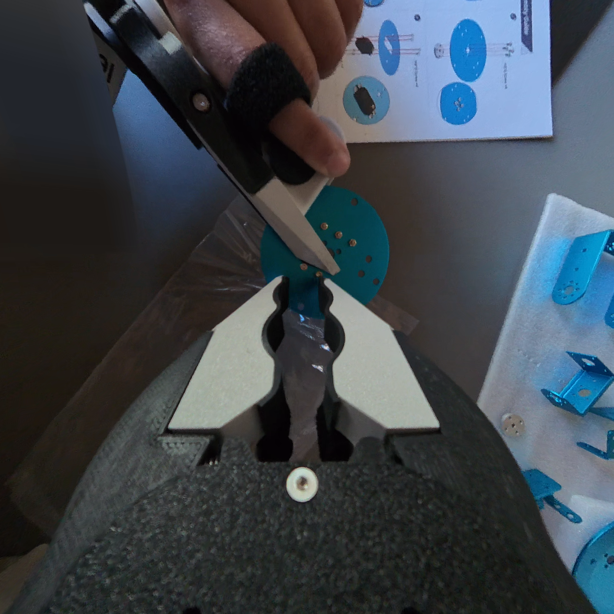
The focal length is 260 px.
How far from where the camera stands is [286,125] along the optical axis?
116 mm

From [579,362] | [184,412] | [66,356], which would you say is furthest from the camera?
[579,362]

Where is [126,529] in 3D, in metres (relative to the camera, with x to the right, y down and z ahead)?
(-0.031, 0.038, 0.044)

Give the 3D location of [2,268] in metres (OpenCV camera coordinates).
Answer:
(-0.234, -0.029, 0.199)

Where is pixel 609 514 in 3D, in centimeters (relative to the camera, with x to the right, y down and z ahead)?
(25.5, 17.5, 21.8)

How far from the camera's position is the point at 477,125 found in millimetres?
224

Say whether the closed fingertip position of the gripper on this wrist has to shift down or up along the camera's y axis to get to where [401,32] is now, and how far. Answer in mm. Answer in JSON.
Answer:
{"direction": "up", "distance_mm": 216}

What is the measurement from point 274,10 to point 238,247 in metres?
0.136

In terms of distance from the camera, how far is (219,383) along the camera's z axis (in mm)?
75

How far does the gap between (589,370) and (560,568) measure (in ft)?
0.901

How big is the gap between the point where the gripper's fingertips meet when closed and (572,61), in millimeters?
322

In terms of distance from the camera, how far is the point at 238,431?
0.065 metres

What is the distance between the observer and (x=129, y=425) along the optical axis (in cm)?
6.4

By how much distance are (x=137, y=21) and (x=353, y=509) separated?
0.532ft

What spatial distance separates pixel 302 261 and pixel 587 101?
12.17 inches

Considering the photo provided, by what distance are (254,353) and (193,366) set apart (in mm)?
19

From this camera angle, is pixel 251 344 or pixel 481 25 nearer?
pixel 251 344

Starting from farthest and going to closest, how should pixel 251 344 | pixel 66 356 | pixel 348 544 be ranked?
pixel 66 356 > pixel 251 344 > pixel 348 544

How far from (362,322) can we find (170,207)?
0.191 meters

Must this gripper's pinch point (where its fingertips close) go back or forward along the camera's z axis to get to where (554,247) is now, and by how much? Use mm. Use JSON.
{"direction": "forward", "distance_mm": 74}

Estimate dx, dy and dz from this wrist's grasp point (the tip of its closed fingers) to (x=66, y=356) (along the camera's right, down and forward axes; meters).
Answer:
(-0.189, 0.054, 0.050)

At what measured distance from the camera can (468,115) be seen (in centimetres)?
22.3

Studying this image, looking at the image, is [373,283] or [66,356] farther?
[66,356]

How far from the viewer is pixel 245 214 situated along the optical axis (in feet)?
0.693

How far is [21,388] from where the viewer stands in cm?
20.0

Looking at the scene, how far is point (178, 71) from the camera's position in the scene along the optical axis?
3.77 inches

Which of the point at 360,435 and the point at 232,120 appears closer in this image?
the point at 360,435
